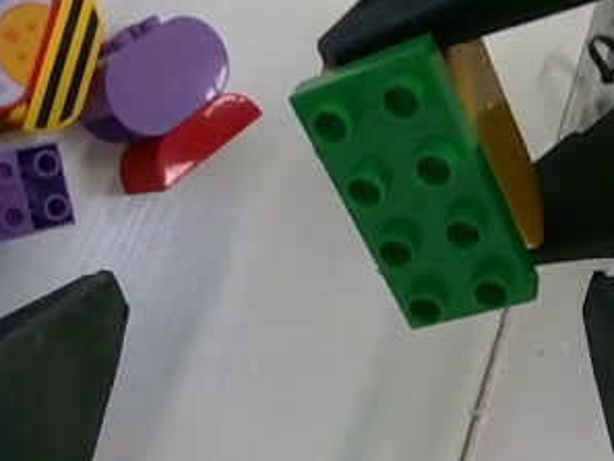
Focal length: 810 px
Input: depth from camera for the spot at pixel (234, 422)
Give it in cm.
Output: Approximately 39.7 cm.
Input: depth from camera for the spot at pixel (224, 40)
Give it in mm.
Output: Approximately 397 mm.
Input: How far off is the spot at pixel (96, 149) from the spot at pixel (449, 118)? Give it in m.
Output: Approximately 0.227 m.
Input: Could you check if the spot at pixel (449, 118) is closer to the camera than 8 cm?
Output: No.
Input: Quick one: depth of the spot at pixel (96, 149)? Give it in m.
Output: Approximately 0.353 m.
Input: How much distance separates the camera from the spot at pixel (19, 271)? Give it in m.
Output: Approximately 0.332 m.
